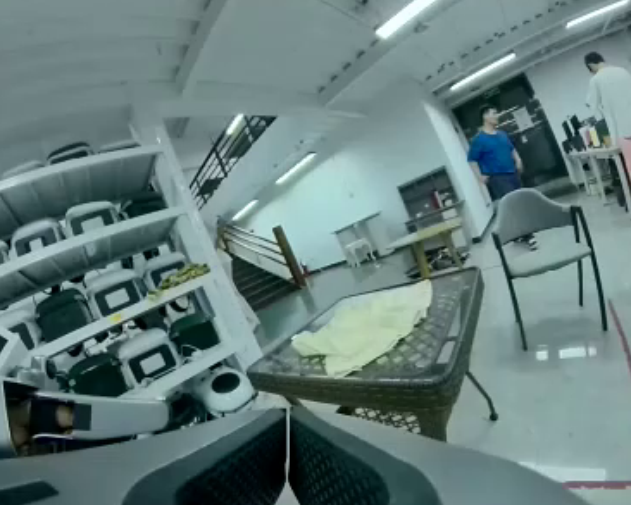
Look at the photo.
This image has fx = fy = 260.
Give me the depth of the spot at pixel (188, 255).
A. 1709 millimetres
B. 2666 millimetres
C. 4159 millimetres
A. 1709 millimetres
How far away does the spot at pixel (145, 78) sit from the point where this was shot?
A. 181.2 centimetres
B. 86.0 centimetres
A. 181.2 centimetres
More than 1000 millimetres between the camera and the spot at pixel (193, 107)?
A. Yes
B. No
A. Yes
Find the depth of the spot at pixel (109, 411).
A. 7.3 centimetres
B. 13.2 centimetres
B. 13.2 centimetres
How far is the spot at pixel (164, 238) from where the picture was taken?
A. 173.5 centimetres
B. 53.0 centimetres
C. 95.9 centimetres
A. 173.5 centimetres
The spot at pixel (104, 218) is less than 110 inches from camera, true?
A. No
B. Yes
B. Yes
